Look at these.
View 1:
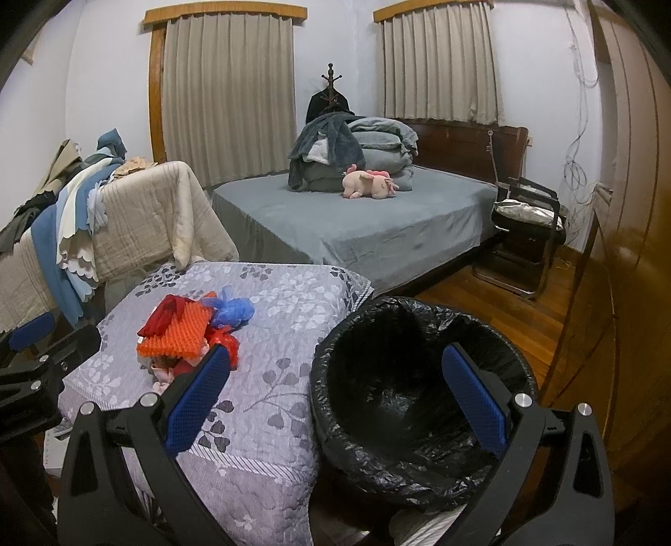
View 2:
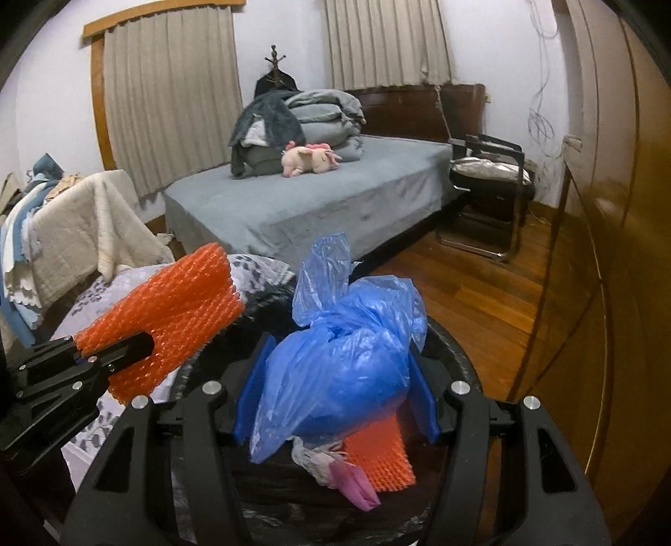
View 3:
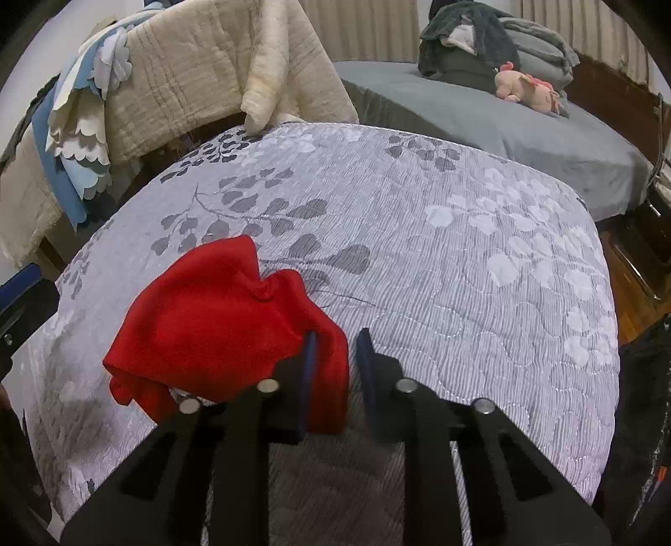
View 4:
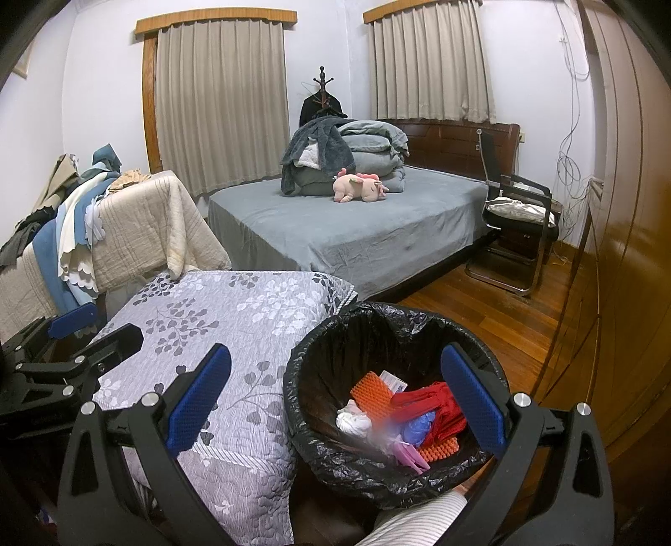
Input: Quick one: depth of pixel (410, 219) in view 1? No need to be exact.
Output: around 111 centimetres
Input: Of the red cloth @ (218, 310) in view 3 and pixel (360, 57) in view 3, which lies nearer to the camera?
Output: the red cloth @ (218, 310) in view 3
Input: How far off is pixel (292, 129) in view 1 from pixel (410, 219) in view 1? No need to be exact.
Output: around 221 centimetres
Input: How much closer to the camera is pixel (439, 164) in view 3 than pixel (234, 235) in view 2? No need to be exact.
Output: 53 centimetres
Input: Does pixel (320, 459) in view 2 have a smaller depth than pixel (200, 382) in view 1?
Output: nope
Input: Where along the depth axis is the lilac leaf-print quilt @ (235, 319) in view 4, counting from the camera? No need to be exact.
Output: around 51 centimetres
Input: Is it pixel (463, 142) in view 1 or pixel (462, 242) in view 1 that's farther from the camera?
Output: pixel (463, 142) in view 1
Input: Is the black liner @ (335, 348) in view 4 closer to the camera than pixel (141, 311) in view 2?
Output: nope
